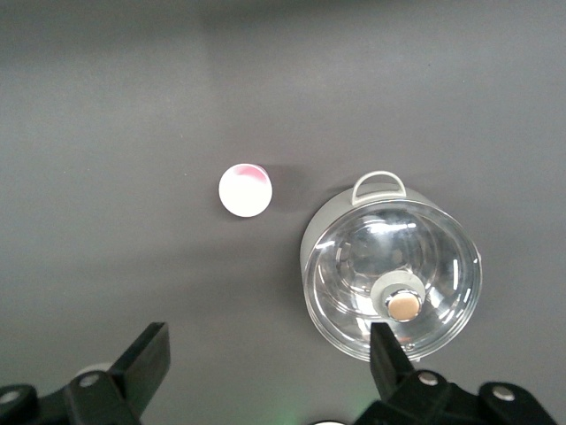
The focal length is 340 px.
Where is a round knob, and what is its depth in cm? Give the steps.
Pixel: (403, 303)
Endpoints: (388, 310), (420, 299)
Apparent size = √((420 − 388)² + (310 − 299)²) = 34 px
Actual size ≈ 4.0 cm
Distance = focal length × actual size / apparent size = 340 × 4.0 / 34 = 40.0 cm
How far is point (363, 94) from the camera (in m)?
0.533
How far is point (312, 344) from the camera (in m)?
0.639
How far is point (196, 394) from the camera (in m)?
0.672
